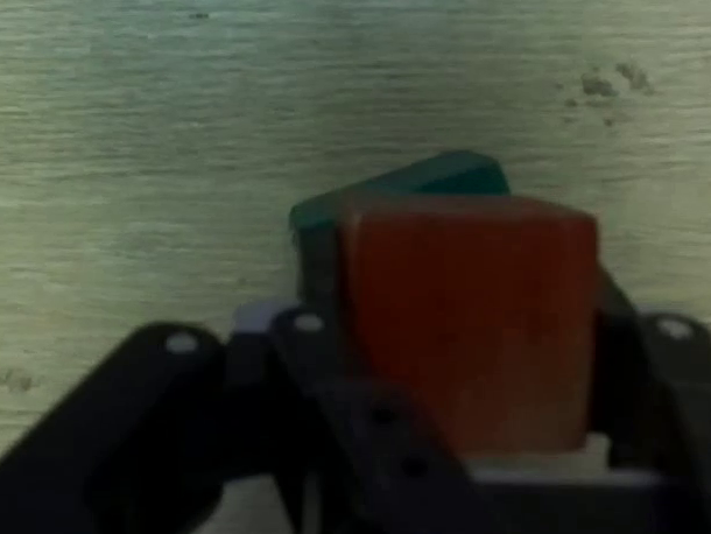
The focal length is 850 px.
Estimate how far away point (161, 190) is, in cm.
23.9
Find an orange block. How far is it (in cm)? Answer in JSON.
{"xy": [470, 267], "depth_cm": 14.3}
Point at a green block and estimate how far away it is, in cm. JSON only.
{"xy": [459, 171], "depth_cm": 20.3}
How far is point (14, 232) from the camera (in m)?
0.241
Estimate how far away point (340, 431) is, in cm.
9.7
